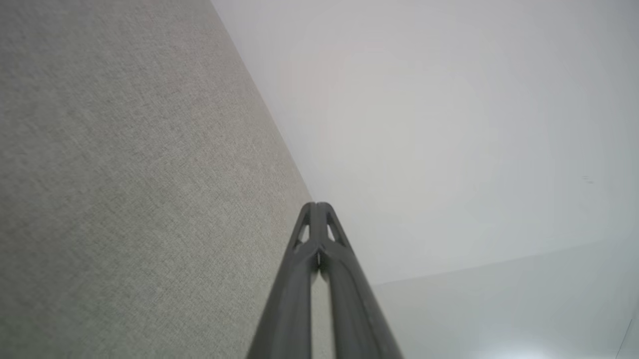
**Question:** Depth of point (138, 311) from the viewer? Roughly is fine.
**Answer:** About 0.13 metres from the camera.

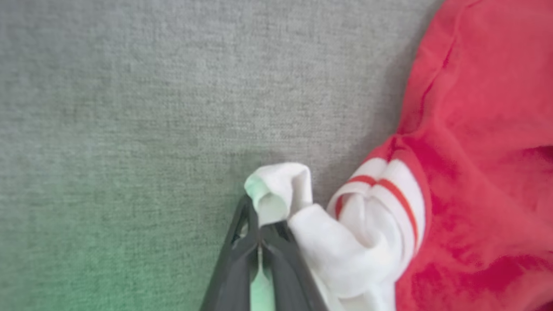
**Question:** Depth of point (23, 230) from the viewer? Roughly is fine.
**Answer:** About 0.07 metres from the camera.

